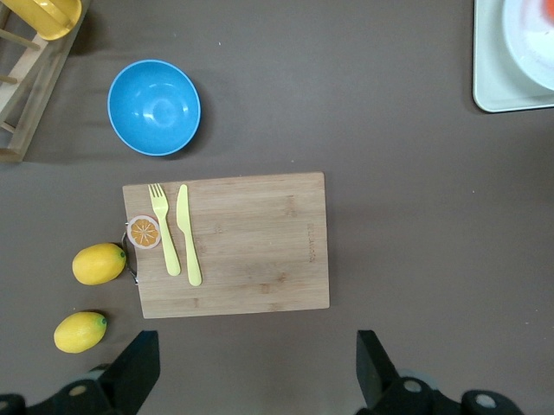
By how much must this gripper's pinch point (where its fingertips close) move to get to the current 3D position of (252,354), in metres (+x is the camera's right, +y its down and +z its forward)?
(-0.040, 0.200, 0.444)

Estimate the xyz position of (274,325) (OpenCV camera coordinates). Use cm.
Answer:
(-0.9, 20.4, 59.9)

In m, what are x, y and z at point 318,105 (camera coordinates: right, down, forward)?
(0.061, -0.169, 0.533)

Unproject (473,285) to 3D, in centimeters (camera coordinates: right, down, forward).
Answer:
(34.1, 13.2, 58.7)

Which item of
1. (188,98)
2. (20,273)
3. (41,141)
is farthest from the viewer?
(20,273)

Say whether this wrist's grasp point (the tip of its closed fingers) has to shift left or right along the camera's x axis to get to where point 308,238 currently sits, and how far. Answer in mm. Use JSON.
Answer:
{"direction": "right", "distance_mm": 58}

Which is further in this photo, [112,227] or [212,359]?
[212,359]

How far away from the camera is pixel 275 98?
531 mm

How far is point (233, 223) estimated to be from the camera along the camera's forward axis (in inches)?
21.80

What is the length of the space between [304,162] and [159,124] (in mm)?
237

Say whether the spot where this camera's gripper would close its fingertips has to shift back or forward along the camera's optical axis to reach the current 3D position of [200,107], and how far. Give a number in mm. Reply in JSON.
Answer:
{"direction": "forward", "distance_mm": 319}

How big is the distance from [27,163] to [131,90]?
22.6 centimetres

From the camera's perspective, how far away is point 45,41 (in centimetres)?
46.7

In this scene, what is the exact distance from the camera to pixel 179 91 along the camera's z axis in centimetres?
50.8

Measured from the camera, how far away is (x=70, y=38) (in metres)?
0.500

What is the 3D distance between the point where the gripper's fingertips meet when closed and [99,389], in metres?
0.076

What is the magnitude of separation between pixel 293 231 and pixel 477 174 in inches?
12.55

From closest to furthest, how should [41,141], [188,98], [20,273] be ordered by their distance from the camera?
[188,98] → [41,141] → [20,273]

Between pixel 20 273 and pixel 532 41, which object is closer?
pixel 532 41

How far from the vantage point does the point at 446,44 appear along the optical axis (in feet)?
1.695

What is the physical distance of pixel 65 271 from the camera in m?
0.580

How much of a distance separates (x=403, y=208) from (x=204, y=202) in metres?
0.331

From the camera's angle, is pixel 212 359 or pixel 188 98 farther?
pixel 212 359

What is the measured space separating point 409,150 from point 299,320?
34.6cm

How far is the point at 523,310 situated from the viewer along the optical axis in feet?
1.954

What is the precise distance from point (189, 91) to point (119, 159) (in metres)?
0.166

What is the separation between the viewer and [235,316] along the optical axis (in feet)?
1.951
